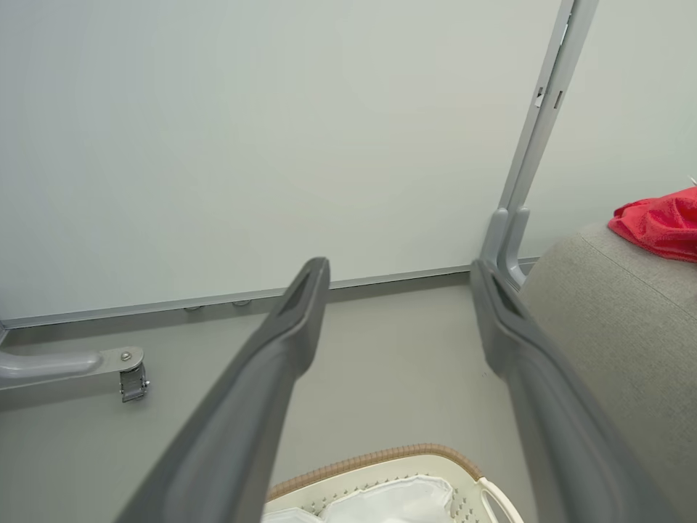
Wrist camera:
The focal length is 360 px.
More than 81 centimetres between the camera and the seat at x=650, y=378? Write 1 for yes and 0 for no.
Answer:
0
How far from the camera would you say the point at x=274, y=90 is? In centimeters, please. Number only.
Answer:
53.3
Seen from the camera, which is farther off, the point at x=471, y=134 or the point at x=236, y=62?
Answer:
point at x=471, y=134
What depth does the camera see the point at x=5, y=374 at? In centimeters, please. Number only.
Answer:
52.9
